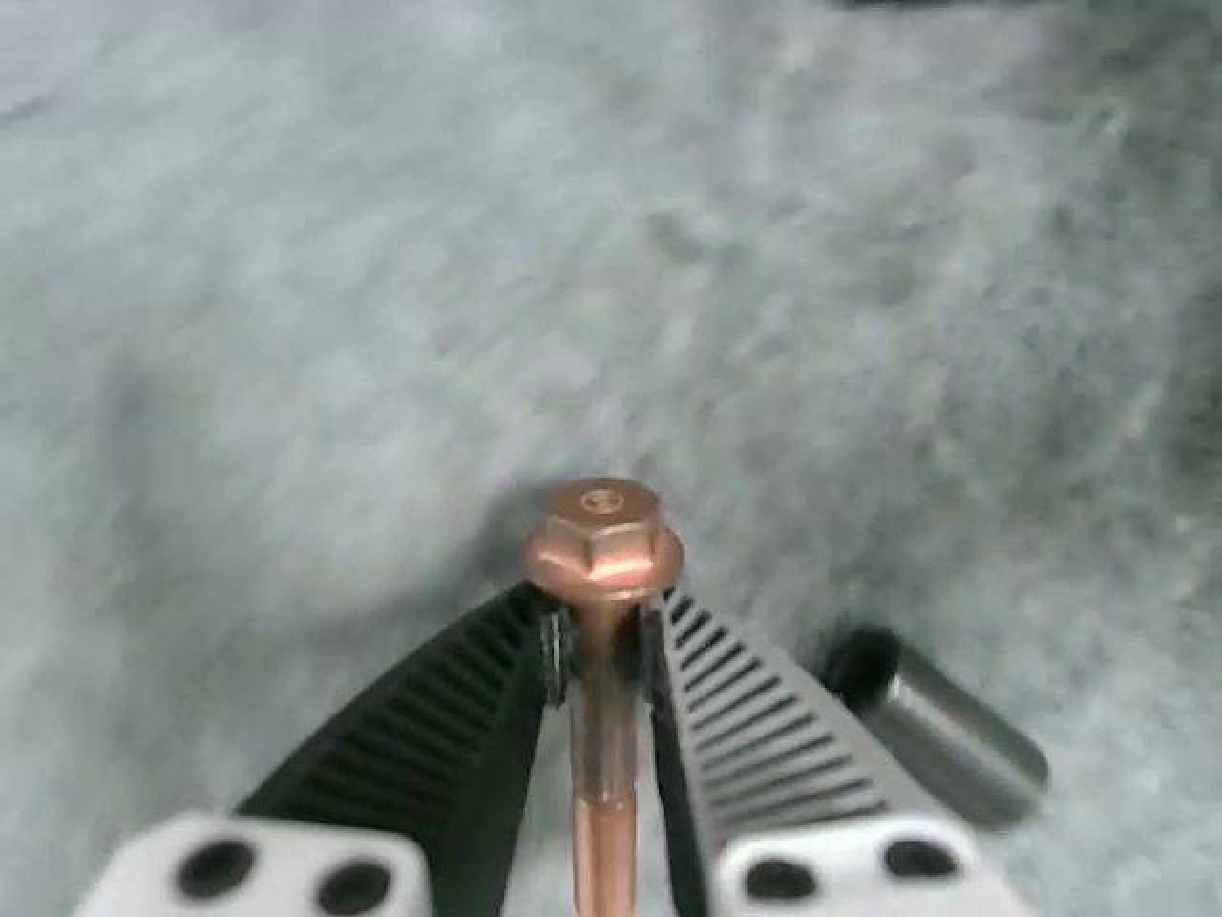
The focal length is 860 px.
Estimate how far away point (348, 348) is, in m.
0.12
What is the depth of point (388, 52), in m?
0.10
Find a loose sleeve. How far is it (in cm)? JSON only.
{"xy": [936, 715], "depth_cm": 13.1}
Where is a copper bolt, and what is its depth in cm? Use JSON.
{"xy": [602, 537], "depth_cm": 11.0}
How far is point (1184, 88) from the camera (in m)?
0.10
